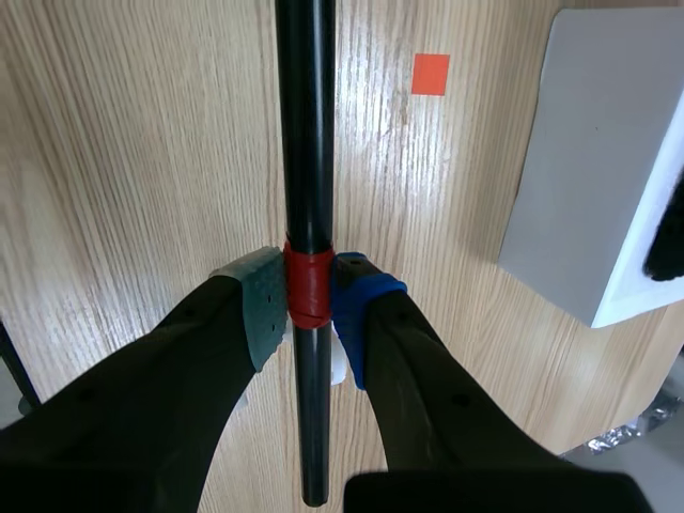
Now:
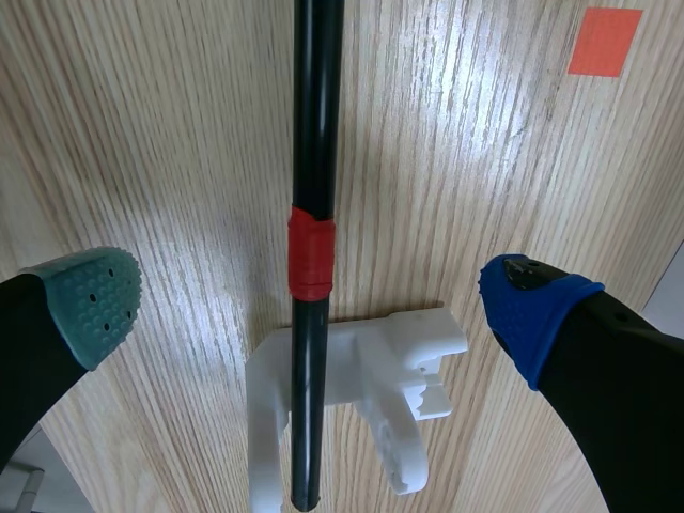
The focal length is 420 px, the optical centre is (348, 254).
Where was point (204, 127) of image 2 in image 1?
[173, 135]
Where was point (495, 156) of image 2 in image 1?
[373, 149]
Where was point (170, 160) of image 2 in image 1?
[149, 159]
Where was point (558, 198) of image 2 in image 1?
[420, 177]
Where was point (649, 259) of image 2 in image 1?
[493, 219]
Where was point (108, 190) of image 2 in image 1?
[103, 182]
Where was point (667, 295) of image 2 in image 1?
[509, 245]
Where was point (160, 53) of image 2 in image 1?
[143, 87]
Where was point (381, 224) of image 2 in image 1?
hidden
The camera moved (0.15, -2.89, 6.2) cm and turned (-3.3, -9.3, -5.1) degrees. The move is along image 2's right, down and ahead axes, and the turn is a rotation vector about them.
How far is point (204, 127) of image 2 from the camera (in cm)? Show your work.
Match in image 1: (173, 135)
Lens distortion: small
With the camera's turn undone = (173, 135) rotated by (3.3, 9.3, 5.1) degrees = (258, 103)
Shift in x = 258 − 204 = 54 px
Pixels from centre = 258 − 348 = -90 px
Depth = (focal length × move right − pixels from centre × move ahead) ÷ shift = (420 × 0.15 − (-90) × 6.2) ÷ 54 = (63 − (-558)) ÷ 54 = 621 ÷ 54 = 11.5 cm
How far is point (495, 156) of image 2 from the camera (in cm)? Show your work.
Match in image 1: (373, 149)
Lens distortion: small
With the camera's turn undone = (373, 149) rotated by (3.3, 9.3, 5.1) degrees = (454, 126)
Shift in x = 454 − 495 = -41 px
Pixels from centre = 454 − 348 = 106 px
Depth = (focal length × move right − pixels from centre × move ahead) ÷ shift = (420 × 0.15 − 106 × 6.2) ÷ (-41) = (63 − 657.2) ÷ (-41) = -594.2 ÷ (-41) = 14.5 cm
